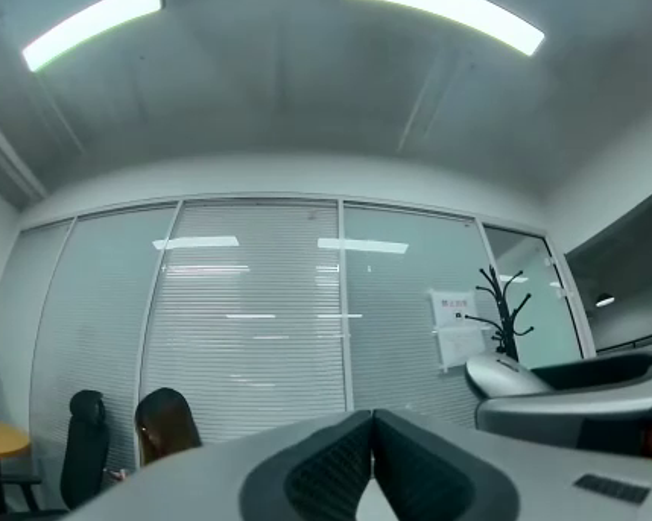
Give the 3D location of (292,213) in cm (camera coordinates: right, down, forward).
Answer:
(-20.4, -28.6, 141.2)

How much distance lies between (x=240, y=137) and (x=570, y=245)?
300.0 cm

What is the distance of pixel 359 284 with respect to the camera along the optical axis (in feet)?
3.951

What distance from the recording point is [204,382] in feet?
3.076

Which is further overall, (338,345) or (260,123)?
(260,123)

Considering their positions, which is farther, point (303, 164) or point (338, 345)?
point (303, 164)

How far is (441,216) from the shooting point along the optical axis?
1.485 m

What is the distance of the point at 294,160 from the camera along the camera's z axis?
5.290 ft

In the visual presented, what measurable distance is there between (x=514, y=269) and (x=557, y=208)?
3.584 feet

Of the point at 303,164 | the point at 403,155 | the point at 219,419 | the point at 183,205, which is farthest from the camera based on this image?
the point at 403,155

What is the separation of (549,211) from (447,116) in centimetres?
141.5

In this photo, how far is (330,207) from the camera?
145.1cm

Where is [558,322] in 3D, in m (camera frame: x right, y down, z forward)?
(1.808, 0.421, 1.189)

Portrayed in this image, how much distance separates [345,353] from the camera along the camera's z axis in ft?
3.361

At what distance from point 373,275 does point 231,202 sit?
0.976 meters

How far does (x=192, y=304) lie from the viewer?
1113 millimetres

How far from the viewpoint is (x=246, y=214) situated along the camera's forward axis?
54.74 inches

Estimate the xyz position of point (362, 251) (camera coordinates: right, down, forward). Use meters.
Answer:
(0.207, -0.055, 1.307)

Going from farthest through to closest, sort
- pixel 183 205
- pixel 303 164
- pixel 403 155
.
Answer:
pixel 403 155, pixel 303 164, pixel 183 205

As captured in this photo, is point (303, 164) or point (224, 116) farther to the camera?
point (224, 116)

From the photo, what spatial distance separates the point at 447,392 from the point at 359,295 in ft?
2.304

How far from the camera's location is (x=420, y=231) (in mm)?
1404

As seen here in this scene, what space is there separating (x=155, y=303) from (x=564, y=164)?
3.524 m
